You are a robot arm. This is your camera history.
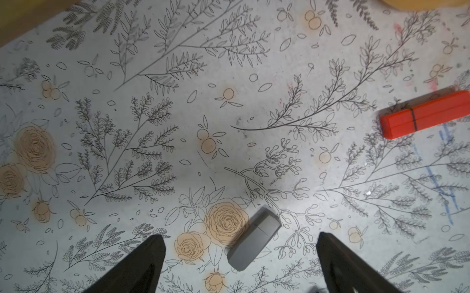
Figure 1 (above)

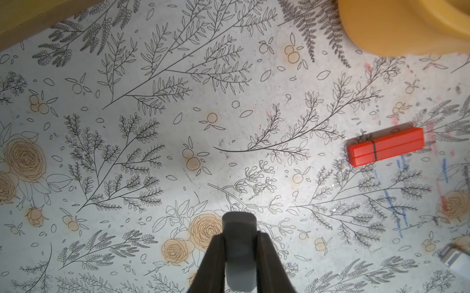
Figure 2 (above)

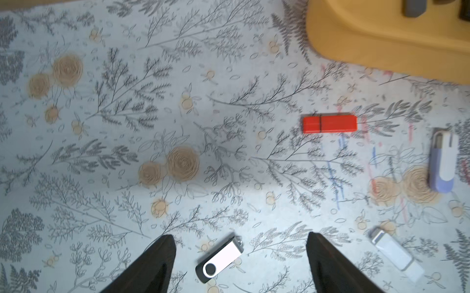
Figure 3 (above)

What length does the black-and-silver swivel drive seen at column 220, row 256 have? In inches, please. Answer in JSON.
{"estimate_in": 2.2}
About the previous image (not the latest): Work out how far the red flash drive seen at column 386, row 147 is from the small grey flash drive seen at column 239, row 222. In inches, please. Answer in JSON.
{"estimate_in": 5.1}
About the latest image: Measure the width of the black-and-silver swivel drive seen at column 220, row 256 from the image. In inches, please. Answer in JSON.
{"estimate_in": 0.8}
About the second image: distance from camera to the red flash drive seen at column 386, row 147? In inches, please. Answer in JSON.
{"estimate_in": 5.1}
